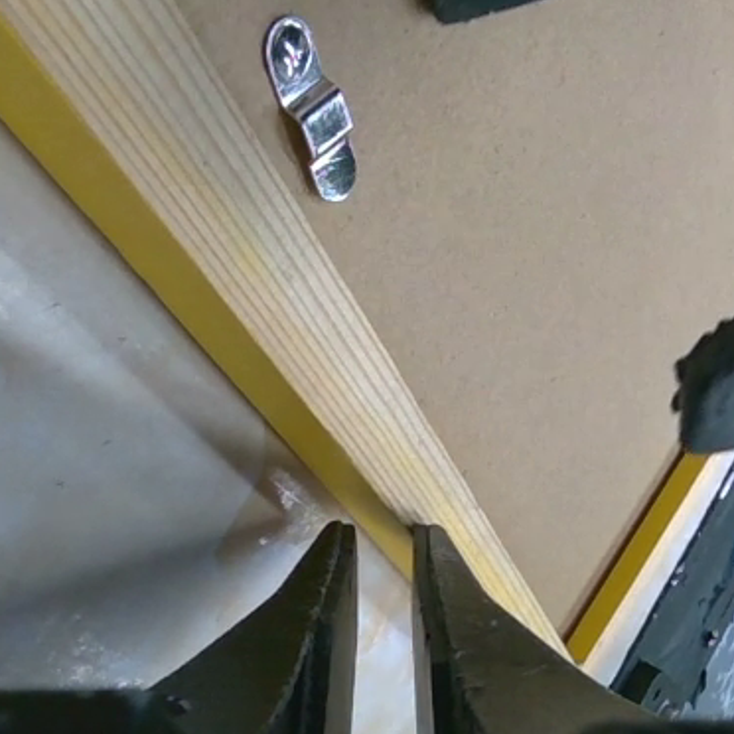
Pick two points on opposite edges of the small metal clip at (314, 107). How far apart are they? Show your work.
Actual size: about 2.4 cm
Endpoints: (278, 21), (350, 190)
Size in the image = sqrt((350 - 278)^2 + (190 - 21)^2) = 184 px
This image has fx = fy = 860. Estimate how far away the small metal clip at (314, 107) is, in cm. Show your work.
Distance from the camera = focal length * actual size / size in the image = 860 * 2.4 / 184 = 11.2 cm
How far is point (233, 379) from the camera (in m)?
0.127
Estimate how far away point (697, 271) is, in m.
0.221
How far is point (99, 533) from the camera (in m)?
0.121
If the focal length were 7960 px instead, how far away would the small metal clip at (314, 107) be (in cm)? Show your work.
Distance from the camera = focal length * actual size / size in the image = 7960 * 2.4 / 184 = 103.8 cm
